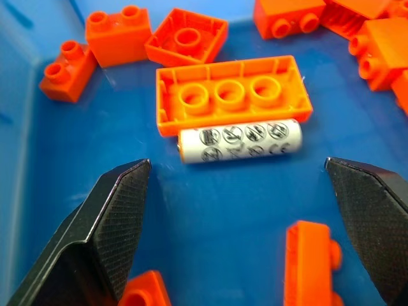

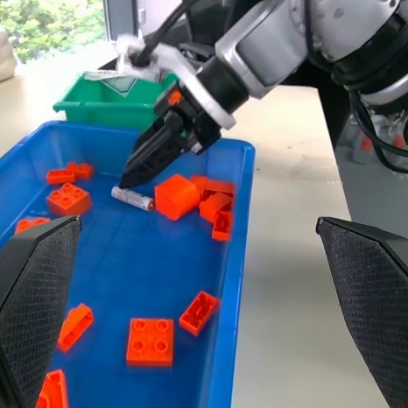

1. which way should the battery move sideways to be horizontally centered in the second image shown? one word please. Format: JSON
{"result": "right"}
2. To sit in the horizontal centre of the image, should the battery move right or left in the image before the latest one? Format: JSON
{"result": "left"}
